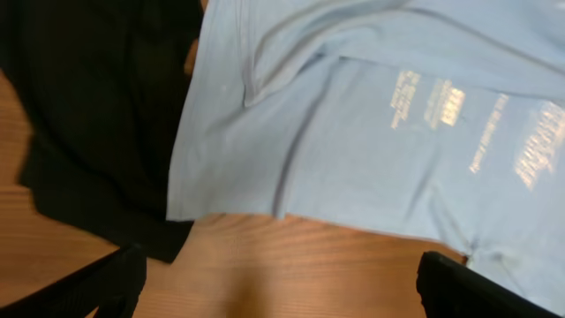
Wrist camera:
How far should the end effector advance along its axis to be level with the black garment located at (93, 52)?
211 mm
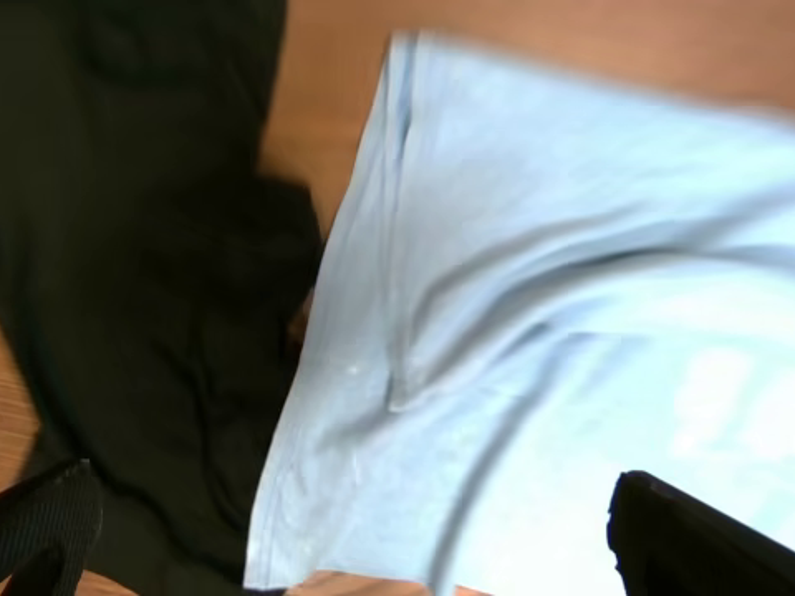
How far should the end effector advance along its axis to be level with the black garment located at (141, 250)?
208 mm
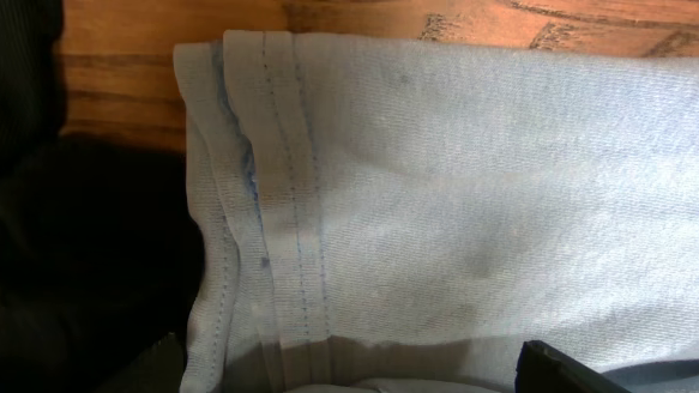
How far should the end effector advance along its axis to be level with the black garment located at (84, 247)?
7 mm
